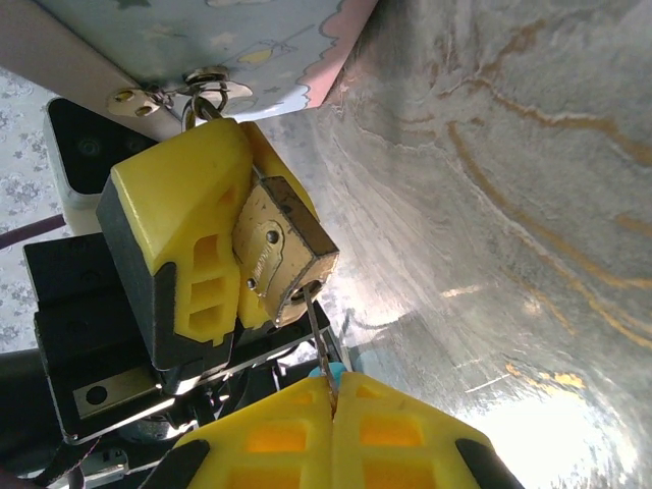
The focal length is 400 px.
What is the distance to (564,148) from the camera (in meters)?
0.051

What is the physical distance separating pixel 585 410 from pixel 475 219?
0.037 meters

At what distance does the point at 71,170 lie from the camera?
5.85 inches

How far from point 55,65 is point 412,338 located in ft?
0.424

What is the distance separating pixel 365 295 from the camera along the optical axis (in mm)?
214

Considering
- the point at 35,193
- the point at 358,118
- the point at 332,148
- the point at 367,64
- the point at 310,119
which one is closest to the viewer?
the point at 367,64

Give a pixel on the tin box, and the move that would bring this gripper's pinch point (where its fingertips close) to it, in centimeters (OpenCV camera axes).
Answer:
(204, 41), offset (-2.8, -8.0, -0.7)

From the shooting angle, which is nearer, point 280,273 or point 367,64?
point 280,273

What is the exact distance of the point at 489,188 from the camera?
7.1cm

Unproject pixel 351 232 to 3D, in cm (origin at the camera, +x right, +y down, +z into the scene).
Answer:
(1.2, -0.6, 20.3)

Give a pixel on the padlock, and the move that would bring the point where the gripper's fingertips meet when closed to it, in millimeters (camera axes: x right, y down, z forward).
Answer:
(281, 252), offset (-11, -34, -11)

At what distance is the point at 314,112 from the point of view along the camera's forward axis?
217 millimetres

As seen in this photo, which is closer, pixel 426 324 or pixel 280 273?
pixel 280 273

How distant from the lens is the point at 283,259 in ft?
0.271

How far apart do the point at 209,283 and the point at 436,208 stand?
0.189 feet

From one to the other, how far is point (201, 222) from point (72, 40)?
0.040 m

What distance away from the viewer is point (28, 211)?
658mm

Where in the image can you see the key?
[318, 341]

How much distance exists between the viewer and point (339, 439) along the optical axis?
0.209 ft

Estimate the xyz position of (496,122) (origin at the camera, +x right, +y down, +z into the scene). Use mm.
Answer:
(27, -19, 64)
